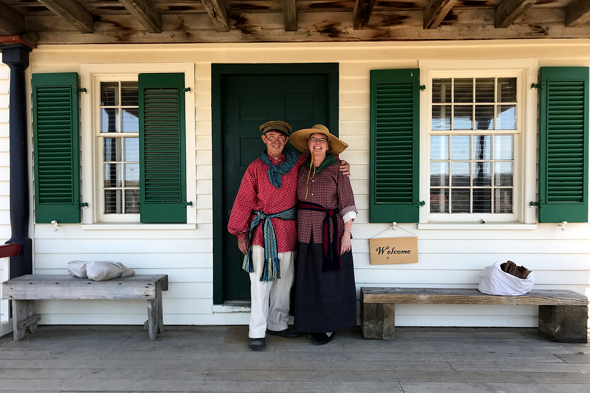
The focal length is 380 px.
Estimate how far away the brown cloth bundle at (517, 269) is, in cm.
318.0
